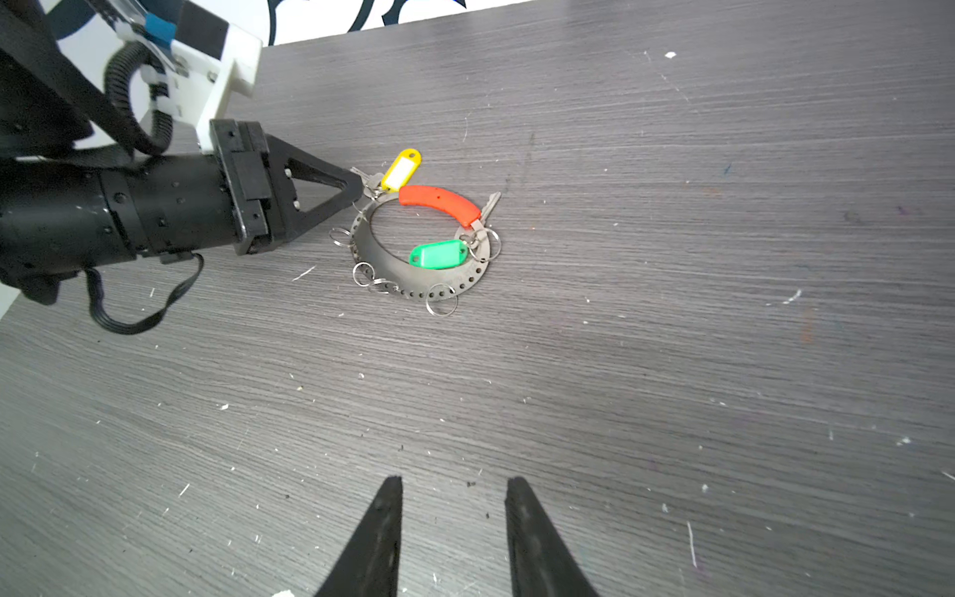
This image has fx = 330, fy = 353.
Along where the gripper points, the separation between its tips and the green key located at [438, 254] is 18.7 centimetres.
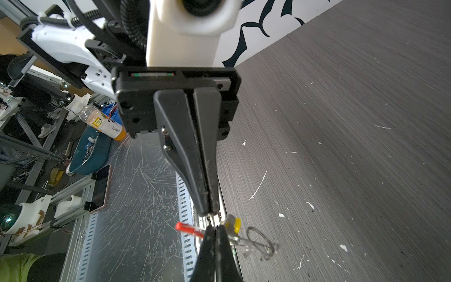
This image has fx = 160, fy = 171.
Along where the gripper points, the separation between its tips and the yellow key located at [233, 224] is 0.8 centimetres.
